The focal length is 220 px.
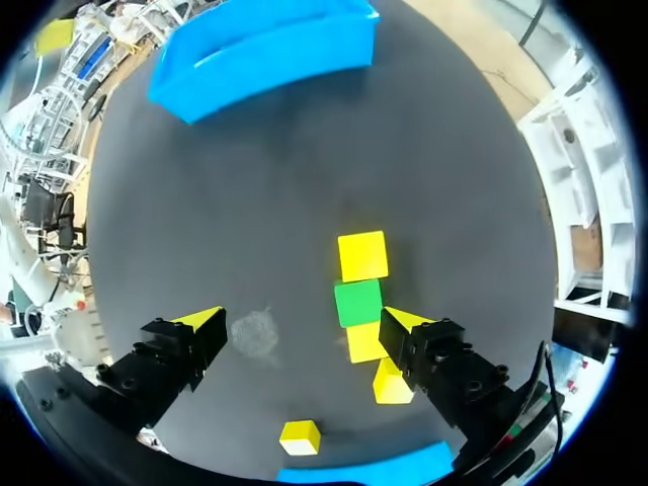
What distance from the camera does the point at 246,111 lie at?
18.0 cm

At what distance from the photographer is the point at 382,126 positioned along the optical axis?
0.157 metres

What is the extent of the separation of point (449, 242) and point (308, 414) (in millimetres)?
202

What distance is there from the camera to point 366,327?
12.5cm

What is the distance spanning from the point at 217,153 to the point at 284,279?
13.5cm

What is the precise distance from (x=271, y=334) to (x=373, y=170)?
157 millimetres

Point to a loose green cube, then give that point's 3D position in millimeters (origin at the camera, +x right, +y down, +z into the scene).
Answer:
(358, 302), at (30, 41, 127)

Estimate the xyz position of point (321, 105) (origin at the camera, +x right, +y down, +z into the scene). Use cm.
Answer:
(0.9, -11.8, 16.8)

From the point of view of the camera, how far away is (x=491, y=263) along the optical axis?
134 millimetres

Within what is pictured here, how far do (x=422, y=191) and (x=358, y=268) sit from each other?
82mm

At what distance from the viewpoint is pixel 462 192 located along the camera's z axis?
0.143 metres

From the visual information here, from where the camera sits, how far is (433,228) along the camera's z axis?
0.147 m

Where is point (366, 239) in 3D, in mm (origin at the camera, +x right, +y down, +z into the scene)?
(33, 2, 128)

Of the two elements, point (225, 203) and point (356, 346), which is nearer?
point (356, 346)

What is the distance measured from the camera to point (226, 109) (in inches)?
7.28

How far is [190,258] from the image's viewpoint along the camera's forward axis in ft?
0.597

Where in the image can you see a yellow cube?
(361, 256)

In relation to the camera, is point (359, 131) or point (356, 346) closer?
point (356, 346)
